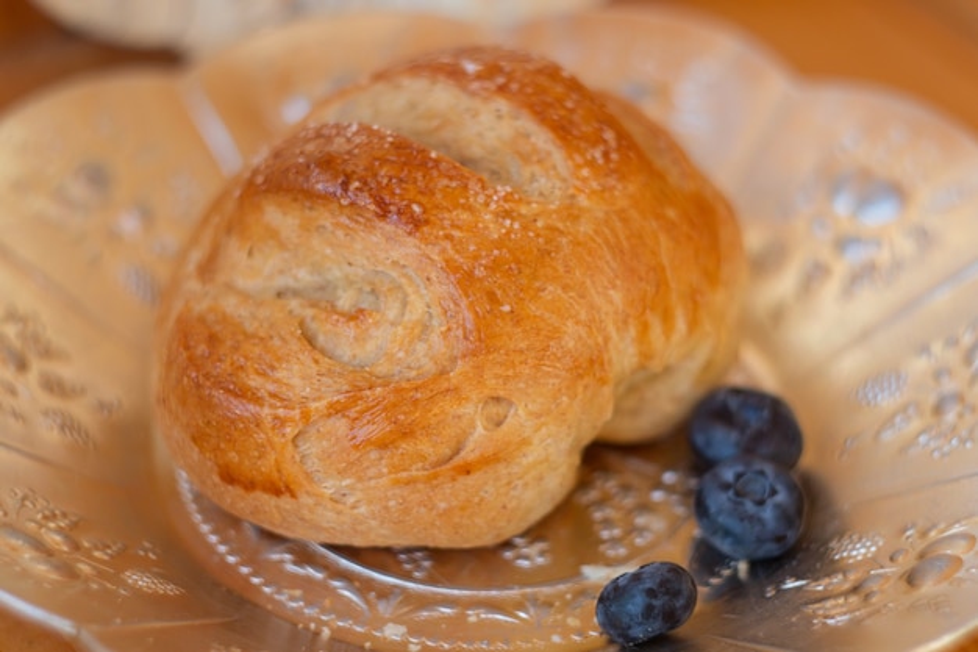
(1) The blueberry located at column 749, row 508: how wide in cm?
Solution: ~1.5 cm
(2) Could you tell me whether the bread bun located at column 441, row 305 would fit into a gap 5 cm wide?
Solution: no
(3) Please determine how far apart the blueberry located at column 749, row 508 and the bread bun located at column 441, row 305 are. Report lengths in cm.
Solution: ~5.2 cm
